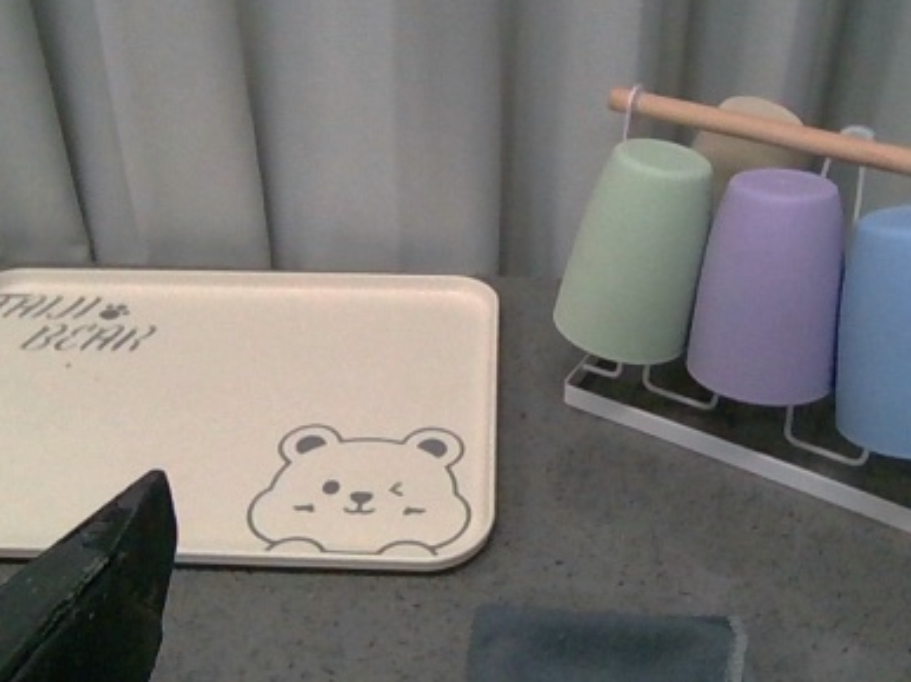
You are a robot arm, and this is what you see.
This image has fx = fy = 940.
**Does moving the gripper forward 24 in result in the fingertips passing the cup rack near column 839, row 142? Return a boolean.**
true

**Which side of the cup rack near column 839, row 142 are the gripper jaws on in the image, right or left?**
left

